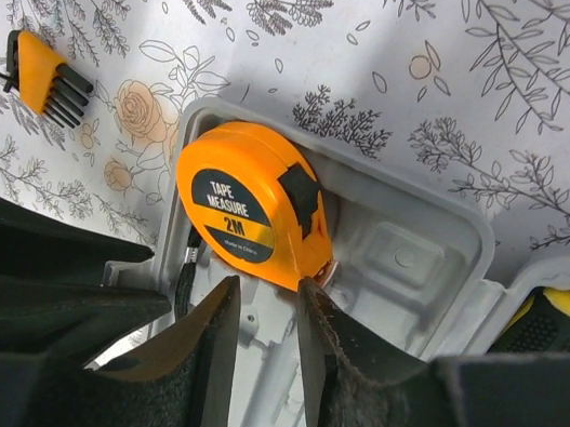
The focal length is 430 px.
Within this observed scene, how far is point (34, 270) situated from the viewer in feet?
0.602

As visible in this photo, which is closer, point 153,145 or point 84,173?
point 153,145

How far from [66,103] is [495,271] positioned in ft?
0.700

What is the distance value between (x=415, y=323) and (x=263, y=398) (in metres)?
0.091

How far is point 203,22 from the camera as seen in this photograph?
0.573 feet

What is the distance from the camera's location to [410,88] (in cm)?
14.8

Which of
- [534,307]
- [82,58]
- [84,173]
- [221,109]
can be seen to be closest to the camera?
[534,307]

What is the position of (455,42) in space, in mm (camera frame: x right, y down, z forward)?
(54, -54, 138)

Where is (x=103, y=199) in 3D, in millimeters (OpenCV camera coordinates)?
(-101, -8, 232)

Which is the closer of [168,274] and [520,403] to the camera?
[520,403]

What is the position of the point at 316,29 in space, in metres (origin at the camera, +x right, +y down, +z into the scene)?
(0.011, -0.066, 0.156)

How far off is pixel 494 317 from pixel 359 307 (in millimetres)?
49

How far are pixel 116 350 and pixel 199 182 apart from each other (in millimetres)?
170

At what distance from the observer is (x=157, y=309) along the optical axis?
7.73 inches

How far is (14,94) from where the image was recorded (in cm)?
24.0

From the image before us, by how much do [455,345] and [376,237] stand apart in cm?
4.7

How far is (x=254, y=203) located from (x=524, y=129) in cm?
8.9

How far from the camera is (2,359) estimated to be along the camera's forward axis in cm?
3.3

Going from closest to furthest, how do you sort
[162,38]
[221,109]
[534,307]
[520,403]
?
[520,403], [534,307], [221,109], [162,38]

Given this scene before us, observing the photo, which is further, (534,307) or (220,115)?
(220,115)

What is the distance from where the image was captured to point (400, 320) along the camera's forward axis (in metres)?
0.163

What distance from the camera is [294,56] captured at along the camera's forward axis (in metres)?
0.162

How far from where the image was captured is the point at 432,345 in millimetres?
146
